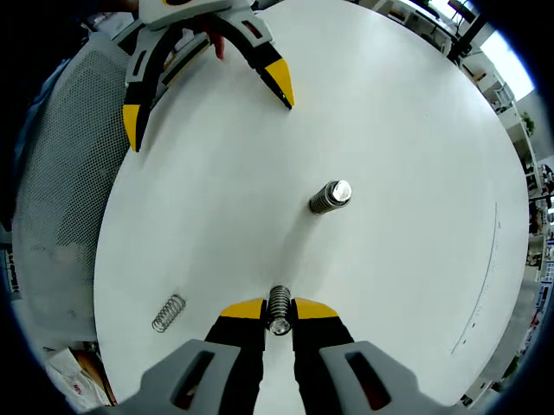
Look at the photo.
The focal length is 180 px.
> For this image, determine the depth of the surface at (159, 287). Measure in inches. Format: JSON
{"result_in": 5.6}
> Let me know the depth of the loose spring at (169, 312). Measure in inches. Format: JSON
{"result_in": 5.1}
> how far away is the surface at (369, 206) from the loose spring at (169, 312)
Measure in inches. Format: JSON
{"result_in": 8.3}
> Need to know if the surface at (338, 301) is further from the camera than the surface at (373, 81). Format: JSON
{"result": false}
